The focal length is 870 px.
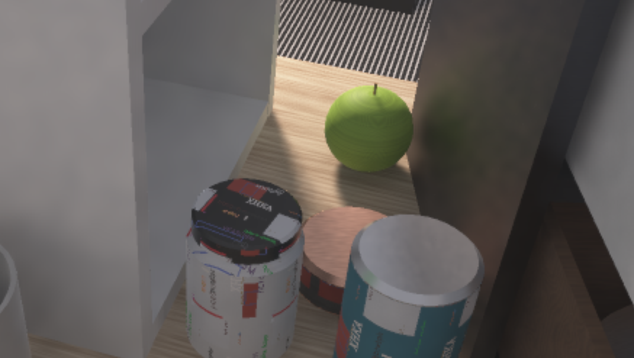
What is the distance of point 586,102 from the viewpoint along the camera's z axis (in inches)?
17.59

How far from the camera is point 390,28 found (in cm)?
279.7

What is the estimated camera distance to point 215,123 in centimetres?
73.2

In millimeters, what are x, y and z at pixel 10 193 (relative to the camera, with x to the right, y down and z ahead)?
(-174, 8, 479)

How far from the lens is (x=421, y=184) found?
2.264 feet

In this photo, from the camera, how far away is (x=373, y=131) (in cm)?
68.3

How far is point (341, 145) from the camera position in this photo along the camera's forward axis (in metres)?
0.695

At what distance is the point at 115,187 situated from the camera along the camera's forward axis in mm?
458

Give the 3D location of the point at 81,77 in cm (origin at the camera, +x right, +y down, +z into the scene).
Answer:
(-11.6, -5.0, 42.0)

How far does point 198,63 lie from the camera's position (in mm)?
759
